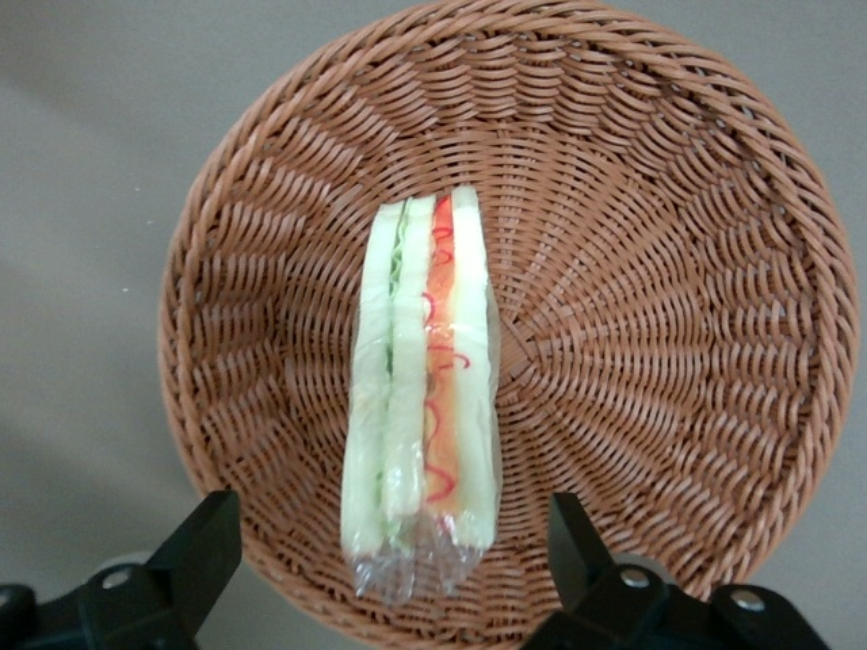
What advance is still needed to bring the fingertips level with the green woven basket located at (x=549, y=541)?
I can't see the green woven basket here.
left/right + up/down from the tool axis to the basket located at (x=649, y=339)
To point right at the basket located at (x=649, y=339), I need to shift 11.7 centimeters right and 3.3 centimeters up.
